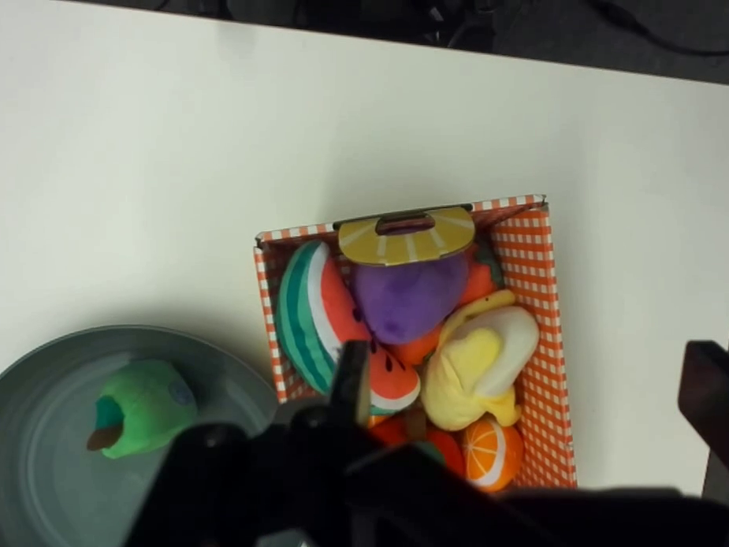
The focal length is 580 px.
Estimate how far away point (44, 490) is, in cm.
44.3
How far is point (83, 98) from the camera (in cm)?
40.9
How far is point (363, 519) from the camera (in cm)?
9.5
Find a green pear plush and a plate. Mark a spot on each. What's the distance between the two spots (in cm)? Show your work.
Green pear plush: pixel (144, 407), depth ≈ 36.7 cm
Plate: pixel (50, 497), depth ≈ 44.5 cm
Offset across the image ≈ 13.8 cm
Depth offset = 44.5 - 36.7 = 7.8 cm
Total distance = sqrt(offset across the image^2 + depth offset^2) = sqrt(13.8^2 + 7.8^2) = 15.9 cm
